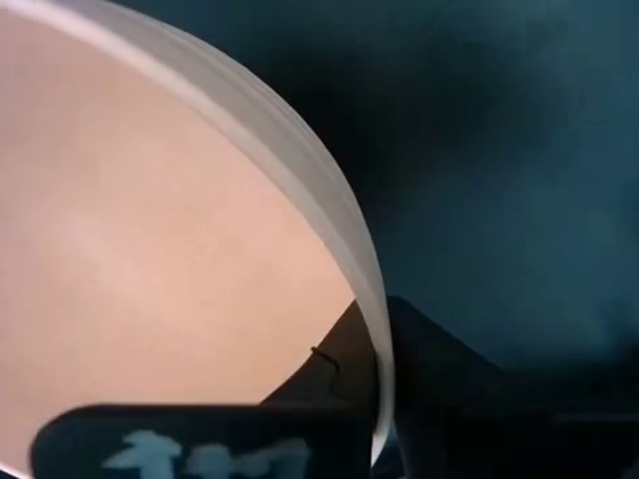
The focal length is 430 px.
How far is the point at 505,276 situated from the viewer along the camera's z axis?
18.4 centimetres

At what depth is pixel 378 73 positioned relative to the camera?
0.534 ft

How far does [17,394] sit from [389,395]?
125mm

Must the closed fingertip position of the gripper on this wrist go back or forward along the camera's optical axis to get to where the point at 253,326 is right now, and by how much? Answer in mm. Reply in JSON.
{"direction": "forward", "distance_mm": 30}

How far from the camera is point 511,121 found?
0.157 m

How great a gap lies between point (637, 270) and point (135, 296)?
191mm

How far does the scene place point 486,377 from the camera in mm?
64

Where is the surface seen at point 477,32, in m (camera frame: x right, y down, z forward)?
(0.055, -0.072, 0.148)

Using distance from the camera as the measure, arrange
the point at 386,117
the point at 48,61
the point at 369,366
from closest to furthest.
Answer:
the point at 369,366
the point at 48,61
the point at 386,117

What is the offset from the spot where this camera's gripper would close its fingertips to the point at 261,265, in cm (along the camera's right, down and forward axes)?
(-3.2, -1.1, 2.3)

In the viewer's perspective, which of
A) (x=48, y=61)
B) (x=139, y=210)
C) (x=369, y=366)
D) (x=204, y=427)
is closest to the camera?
(x=204, y=427)

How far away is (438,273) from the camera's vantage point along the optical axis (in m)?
0.192

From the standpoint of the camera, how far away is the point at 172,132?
0.387 ft

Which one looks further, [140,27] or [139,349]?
[139,349]

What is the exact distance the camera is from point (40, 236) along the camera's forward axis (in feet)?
0.449

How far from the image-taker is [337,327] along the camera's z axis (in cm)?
8.4

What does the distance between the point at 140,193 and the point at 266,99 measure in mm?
64

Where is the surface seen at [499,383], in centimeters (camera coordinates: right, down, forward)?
(2.7, 2.1, 6.2)

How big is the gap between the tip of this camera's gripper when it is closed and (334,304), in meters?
0.017

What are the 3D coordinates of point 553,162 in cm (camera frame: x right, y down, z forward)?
(8.9, -2.9, 15.9)

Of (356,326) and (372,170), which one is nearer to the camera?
(356,326)

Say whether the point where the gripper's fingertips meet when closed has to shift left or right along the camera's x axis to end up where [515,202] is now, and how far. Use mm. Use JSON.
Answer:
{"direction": "right", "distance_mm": 64}

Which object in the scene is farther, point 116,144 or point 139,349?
point 139,349

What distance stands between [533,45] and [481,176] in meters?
0.049

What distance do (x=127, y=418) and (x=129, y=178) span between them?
0.108m

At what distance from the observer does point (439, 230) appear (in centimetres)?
18.3

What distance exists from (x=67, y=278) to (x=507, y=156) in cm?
16.2
